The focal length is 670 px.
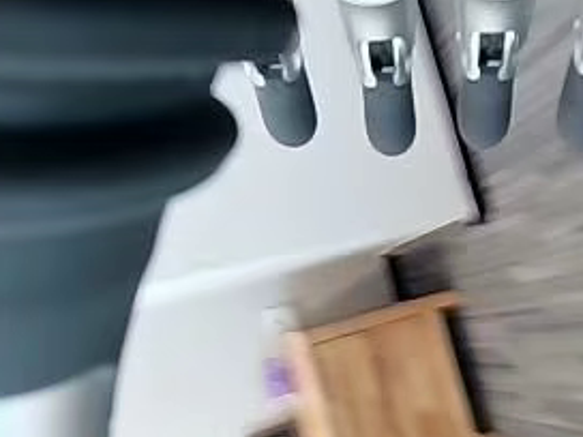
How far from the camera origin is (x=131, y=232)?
11.4 centimetres

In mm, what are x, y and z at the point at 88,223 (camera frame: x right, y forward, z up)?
(-23, 84, -1)

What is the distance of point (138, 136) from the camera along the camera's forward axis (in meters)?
0.084

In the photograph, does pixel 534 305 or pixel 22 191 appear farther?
pixel 534 305

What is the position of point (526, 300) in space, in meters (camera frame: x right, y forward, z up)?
(0.466, 1.290, -0.164)

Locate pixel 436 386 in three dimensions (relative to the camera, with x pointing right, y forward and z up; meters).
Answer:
(0.329, 1.495, -0.385)

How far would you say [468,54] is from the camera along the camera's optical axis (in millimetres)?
164

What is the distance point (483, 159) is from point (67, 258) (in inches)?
51.94

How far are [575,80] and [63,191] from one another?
0.118 meters

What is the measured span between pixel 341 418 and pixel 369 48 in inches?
53.85

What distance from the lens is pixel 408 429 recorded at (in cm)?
146.8

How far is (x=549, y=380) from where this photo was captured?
1270 millimetres

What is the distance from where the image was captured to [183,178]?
0.346ft

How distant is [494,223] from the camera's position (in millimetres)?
1348

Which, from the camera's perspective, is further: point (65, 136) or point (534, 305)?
point (534, 305)

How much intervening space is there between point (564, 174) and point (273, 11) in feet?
3.665

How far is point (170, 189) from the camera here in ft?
0.327

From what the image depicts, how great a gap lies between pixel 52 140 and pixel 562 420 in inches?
53.68

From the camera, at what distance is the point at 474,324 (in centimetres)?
151.1
